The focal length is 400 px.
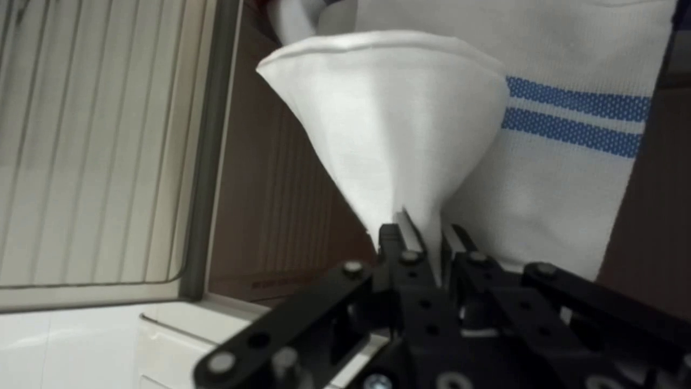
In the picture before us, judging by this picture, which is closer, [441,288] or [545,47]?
[441,288]

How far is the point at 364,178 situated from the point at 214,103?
0.337ft

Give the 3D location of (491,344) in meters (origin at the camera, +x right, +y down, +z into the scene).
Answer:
(0.034, 0.035, 0.093)

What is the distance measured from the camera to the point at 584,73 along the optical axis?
0.188m

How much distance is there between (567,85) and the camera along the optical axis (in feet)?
0.620

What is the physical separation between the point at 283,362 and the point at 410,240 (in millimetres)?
71

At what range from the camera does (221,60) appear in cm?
22.1

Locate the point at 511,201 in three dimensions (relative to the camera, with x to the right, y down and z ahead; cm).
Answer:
(7.7, 0.3, 18.5)

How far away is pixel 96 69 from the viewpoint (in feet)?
0.650

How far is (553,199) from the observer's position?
0.184 m

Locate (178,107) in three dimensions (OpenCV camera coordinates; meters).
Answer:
(-0.091, -0.048, 0.214)

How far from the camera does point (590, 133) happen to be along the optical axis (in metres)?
0.185

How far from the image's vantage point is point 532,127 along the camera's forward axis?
7.31 inches

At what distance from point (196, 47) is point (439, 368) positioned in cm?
20.4

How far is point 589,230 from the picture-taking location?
0.598 feet

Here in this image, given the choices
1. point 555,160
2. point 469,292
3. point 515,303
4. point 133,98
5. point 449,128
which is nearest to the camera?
point 515,303

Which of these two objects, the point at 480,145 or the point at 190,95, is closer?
the point at 480,145

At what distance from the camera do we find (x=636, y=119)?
0.183 meters

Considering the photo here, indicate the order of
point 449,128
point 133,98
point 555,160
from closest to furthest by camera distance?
point 449,128, point 555,160, point 133,98

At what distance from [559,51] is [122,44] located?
0.707 feet

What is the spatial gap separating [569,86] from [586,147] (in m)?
0.030

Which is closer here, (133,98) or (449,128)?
(449,128)

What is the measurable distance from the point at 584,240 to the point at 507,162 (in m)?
0.050
